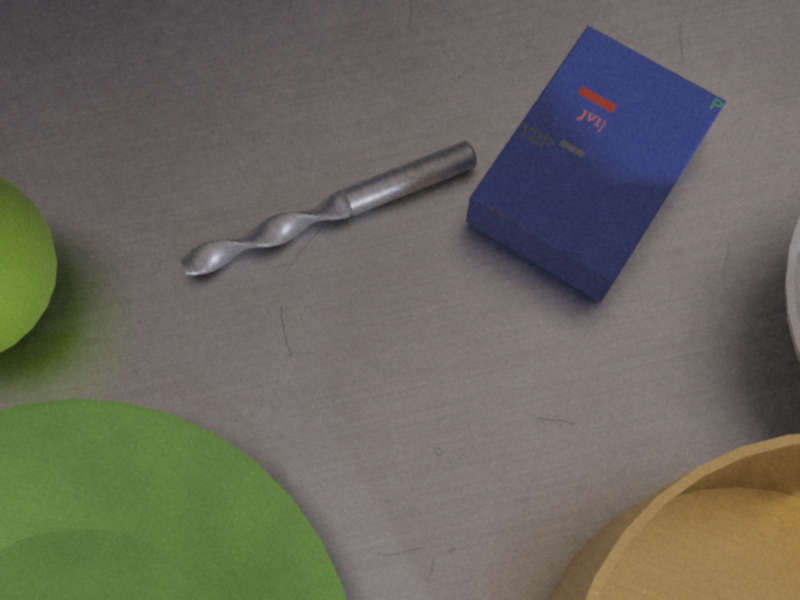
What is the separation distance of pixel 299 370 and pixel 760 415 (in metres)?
0.18

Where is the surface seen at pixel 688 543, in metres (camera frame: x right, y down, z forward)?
(0.109, 0.092, 0.366)

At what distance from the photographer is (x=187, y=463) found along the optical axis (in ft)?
1.19

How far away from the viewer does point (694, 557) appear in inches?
14.35

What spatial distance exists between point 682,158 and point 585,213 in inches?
1.84

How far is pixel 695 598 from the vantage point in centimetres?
36.0

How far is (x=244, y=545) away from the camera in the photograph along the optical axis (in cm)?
35.8

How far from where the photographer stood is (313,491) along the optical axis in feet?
1.23

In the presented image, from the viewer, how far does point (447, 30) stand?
43.8 centimetres

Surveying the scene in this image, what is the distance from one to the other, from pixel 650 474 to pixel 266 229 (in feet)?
0.60

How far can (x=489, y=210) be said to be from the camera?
1.262ft

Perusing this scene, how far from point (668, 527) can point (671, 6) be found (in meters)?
0.23

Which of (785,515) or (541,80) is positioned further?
(541,80)

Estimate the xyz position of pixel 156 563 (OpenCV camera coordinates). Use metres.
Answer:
(-0.091, 0.099, 0.364)

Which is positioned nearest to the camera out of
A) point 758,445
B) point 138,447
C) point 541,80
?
point 758,445

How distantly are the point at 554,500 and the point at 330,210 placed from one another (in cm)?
14.7

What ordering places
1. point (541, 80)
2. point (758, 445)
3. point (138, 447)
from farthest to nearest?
1. point (541, 80)
2. point (138, 447)
3. point (758, 445)

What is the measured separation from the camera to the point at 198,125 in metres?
0.42

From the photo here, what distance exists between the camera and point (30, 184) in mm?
415

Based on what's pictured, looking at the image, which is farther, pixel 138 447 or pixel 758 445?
pixel 138 447

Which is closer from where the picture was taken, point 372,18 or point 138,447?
point 138,447

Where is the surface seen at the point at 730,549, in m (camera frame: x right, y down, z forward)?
(0.124, 0.094, 0.365)

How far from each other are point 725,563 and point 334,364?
16.7 cm
